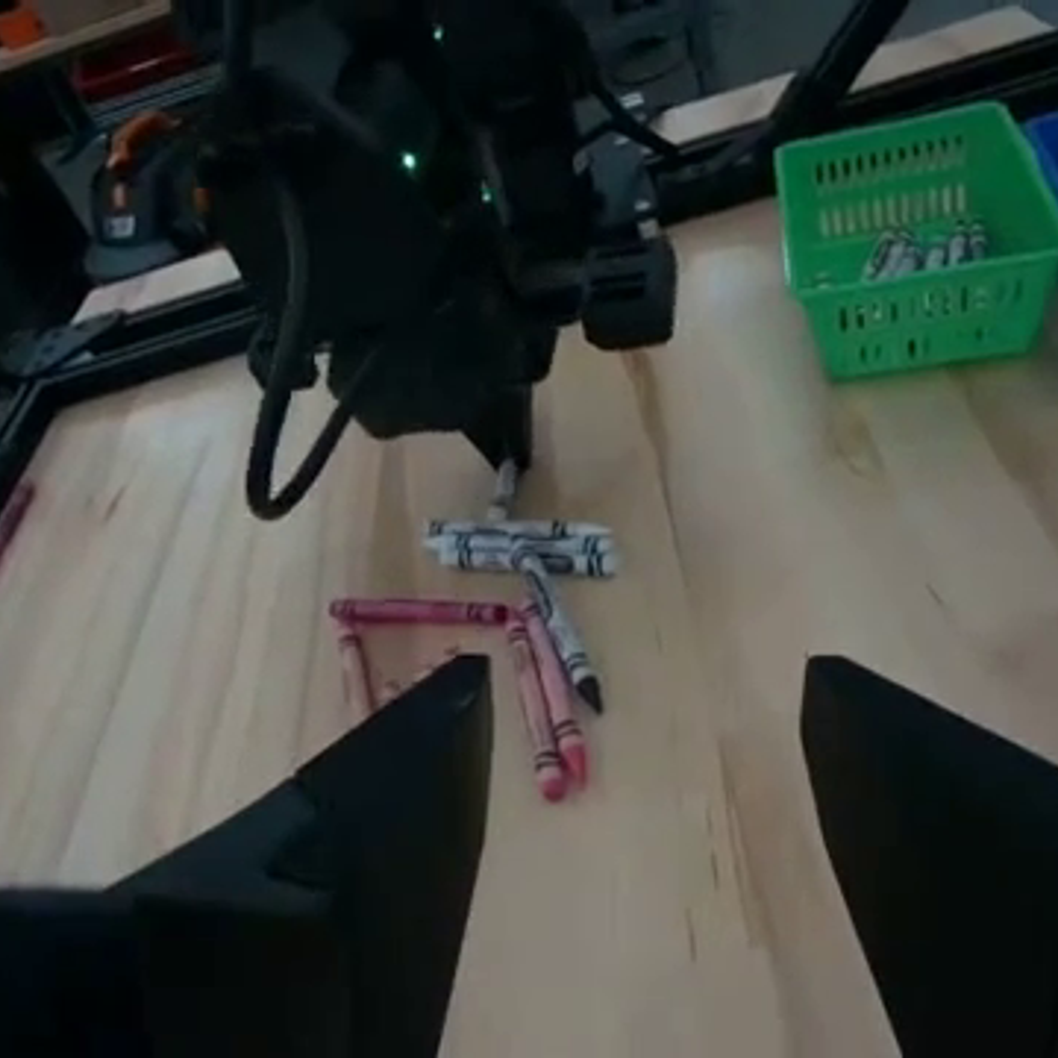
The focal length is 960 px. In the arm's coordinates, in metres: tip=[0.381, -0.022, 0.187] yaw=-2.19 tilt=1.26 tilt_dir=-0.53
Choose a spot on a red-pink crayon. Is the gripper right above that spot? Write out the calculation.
Red-pink crayon: pixel (556, 689)
Where the gripper would land: below the image
Offset right in the image ≈ -0.067 m
Offset up in the image ≈ 0.165 m
Image right, in the arm's axes = (cos(yaw), sin(yaw)) = (cos(-2.19), sin(-2.19)) = (-0.580, -0.814)
Image up, in the arm's axes = (-sin(yaw), cos(yaw)) = (0.814, -0.580)
Move = offset right * image right + offset up * image up = -0.067 * (-0.580, -0.814) + 0.165 * (0.814, -0.580) = (0.173, -0.041) m
Target = tip + move = (0.381, -0.022) + (0.173, -0.041) = (0.554, -0.063) m
Distance to move = sqrt(0.173^2 + (-0.041)^2) = 0.178 m
Lined up (within 0.02 m)? 0.178 >= 0.02, so no
